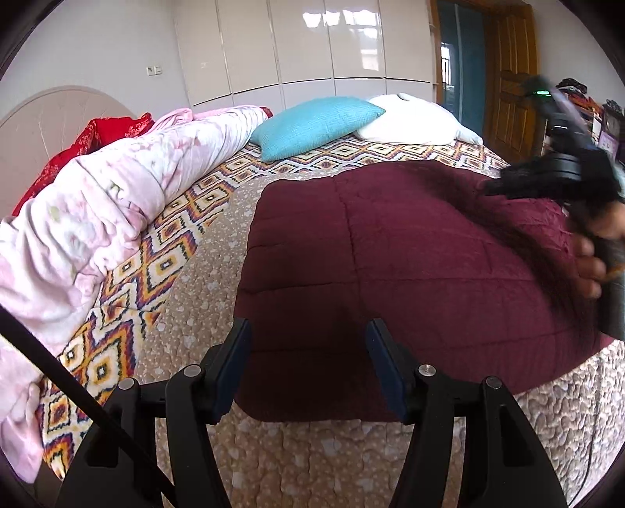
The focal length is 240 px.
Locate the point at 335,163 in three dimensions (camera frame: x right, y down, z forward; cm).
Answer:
(6.9, -27.1, 62.9)

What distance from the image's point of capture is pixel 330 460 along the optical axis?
0.503 feet

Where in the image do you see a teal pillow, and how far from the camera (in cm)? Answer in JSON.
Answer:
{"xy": [316, 125], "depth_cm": 64.5}

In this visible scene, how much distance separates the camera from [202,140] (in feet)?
2.015

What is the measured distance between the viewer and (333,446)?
0.164 m

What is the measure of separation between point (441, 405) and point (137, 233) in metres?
0.570

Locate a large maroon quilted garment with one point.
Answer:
(409, 254)

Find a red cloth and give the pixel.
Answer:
(97, 136)

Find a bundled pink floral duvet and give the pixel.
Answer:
(97,203)

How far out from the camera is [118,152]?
0.388 meters

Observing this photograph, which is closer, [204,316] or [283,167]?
[204,316]

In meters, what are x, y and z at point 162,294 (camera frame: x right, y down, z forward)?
(-0.235, 0.052, 0.327)

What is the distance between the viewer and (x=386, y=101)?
2.187 feet

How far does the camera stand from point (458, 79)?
186.5 centimetres

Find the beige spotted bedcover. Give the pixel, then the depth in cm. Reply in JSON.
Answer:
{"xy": [313, 461], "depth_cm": 15.4}

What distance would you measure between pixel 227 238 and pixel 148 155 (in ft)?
1.111

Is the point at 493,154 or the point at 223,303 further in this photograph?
the point at 493,154

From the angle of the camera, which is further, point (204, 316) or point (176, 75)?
point (176, 75)

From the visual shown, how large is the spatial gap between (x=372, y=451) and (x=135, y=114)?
6.072ft

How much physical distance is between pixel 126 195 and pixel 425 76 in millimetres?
2158

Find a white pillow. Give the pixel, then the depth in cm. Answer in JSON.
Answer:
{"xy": [409, 121], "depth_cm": 66.3}

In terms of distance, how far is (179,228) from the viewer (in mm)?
478

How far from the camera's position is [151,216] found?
0.493 m
